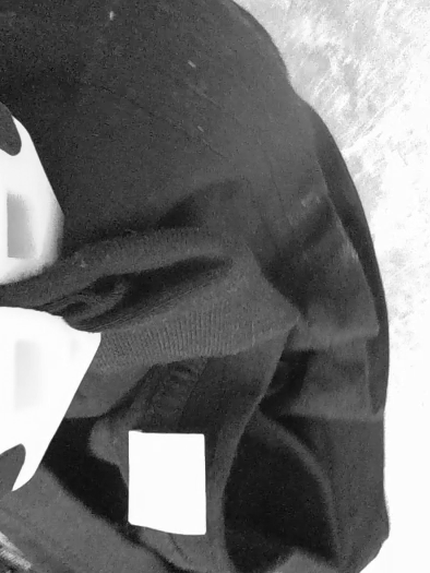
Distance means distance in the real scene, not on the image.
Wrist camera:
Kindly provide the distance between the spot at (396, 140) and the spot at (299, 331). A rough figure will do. around 16 centimetres
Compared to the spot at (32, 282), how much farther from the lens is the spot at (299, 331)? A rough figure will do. around 6 centimetres
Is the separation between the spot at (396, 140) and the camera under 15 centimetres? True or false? false
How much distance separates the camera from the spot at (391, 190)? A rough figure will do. around 24 centimetres
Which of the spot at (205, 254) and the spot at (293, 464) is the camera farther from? the spot at (293, 464)
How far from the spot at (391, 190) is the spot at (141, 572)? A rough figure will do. around 22 centimetres
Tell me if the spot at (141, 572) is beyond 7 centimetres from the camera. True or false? true
